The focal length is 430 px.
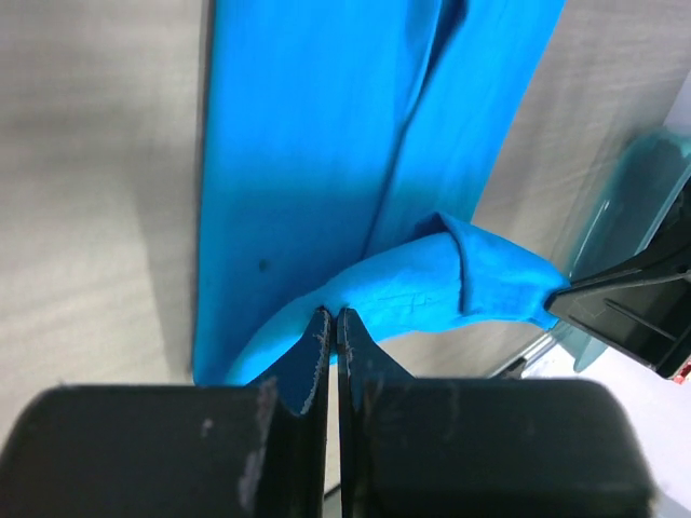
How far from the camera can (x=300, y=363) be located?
9.3cm

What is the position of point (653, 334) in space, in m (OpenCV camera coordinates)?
(0.202, 0.048, 0.276)

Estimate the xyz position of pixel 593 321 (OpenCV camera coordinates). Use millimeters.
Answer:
(162, 39, 277)

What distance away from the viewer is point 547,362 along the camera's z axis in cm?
78.1

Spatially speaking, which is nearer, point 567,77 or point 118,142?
point 118,142

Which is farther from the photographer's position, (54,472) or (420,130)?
(420,130)

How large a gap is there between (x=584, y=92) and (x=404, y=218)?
0.23 metres

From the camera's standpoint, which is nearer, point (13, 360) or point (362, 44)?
point (13, 360)

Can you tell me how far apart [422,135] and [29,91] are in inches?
7.36

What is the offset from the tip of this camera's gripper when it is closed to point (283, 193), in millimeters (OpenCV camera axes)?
(-27, -51, 56)

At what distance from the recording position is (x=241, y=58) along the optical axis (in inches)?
6.33

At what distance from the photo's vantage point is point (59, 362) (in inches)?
6.97

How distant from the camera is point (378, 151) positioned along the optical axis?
0.23 metres

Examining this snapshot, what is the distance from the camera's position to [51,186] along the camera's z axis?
0.474ft

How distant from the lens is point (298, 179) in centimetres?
20.7

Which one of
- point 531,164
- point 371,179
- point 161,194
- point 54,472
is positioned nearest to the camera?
point 54,472

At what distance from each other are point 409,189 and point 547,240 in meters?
0.29

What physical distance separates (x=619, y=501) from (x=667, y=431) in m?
0.89

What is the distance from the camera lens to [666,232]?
11.49 inches

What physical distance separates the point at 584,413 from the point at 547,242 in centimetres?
50.5

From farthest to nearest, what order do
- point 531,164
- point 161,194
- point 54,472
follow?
point 531,164, point 161,194, point 54,472

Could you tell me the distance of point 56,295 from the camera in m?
0.16

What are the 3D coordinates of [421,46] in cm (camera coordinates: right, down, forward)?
(3.8, -10.9, 21.4)

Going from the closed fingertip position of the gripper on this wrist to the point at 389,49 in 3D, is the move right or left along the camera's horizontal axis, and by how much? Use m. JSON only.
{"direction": "right", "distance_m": 0.024}

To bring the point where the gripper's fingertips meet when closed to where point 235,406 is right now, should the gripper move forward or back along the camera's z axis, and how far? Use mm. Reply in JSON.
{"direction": "back", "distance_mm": 116}

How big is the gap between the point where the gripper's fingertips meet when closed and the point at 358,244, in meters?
0.12

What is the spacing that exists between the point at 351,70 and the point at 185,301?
0.13m
